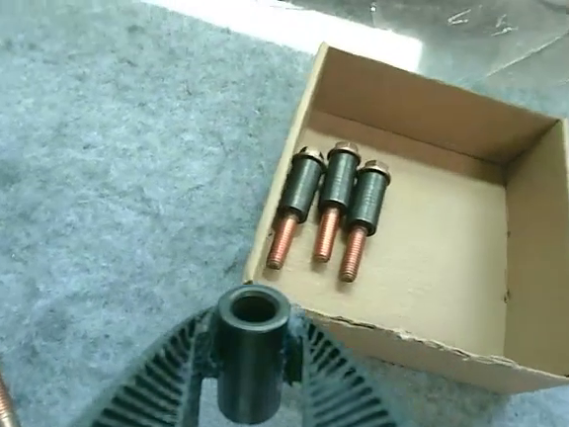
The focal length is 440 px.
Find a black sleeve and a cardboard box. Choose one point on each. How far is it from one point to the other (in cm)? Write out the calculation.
Black sleeve: pixel (250, 371), depth ≈ 11.4 cm
Cardboard box: pixel (533, 247), depth ≈ 24.3 cm
Difference across the image ≈ 14.9 cm
Depth difference = 24.3 - 11.4 = 12.9 cm
Total distance = √(difference across the image² + depth difference²) = √(14.9² + 12.9²) = 19.7 cm
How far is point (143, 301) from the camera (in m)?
0.219
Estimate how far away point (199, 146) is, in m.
0.265
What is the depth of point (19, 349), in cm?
19.9
